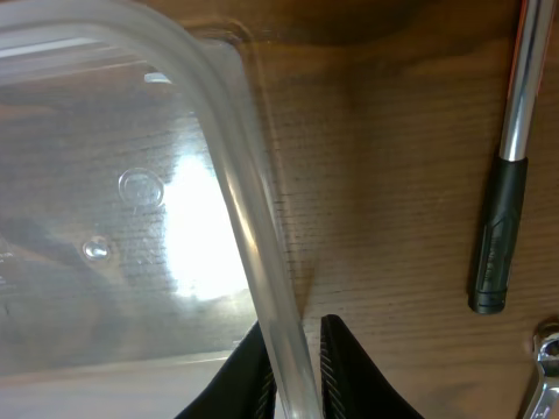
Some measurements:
If the camera swivels sideways, in which direction, right or left, does the wrench near <553, 338> get centred before it is lost?
right

Cutting the print down the middle and keeping only the right piece, would you still have most of the screwdriver near <507, 180>?
yes

Counting everything to the gripper's right as seen by the camera, is the screwdriver near <507, 180> one of the things counted?
yes

Which side of the wrench near <553, 338> do I nudge, left or right, so it ends up closer to the middle of the image?
right

